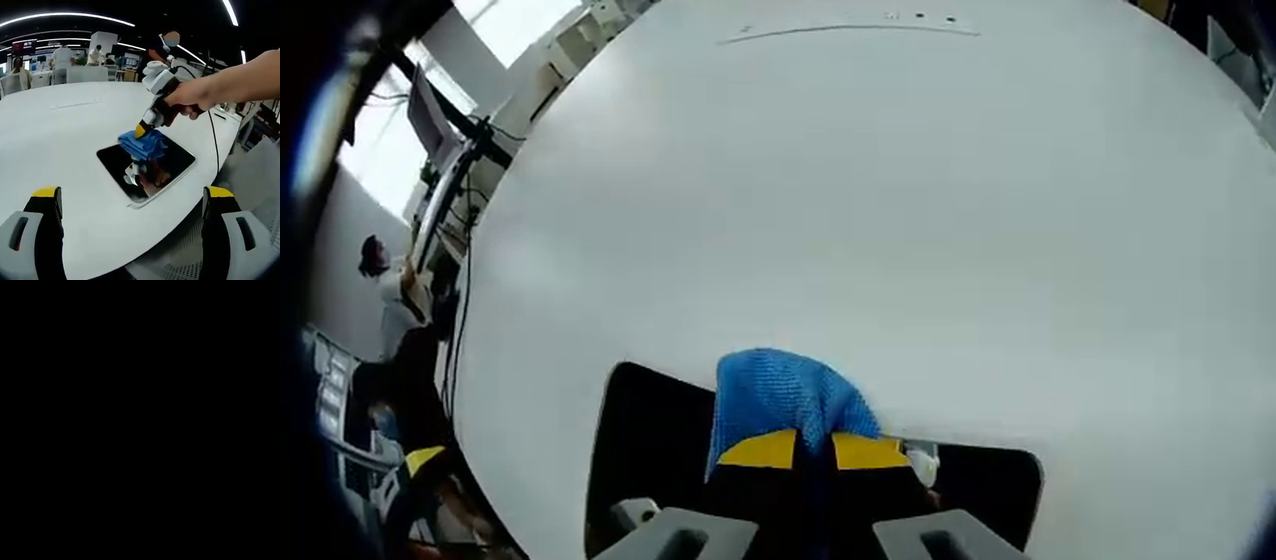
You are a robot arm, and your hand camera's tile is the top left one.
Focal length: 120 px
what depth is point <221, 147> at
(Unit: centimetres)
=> Maybe 44.9 cm.
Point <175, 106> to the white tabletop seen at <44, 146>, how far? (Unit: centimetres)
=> ~35.6 cm
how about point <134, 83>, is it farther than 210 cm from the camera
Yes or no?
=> No.
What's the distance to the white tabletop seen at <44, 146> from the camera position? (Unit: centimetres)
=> 26.8 cm.
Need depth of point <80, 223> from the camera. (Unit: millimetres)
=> It's roughly 150 mm from the lens.
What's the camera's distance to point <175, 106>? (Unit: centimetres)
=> It's roughly 25.8 cm from the lens.
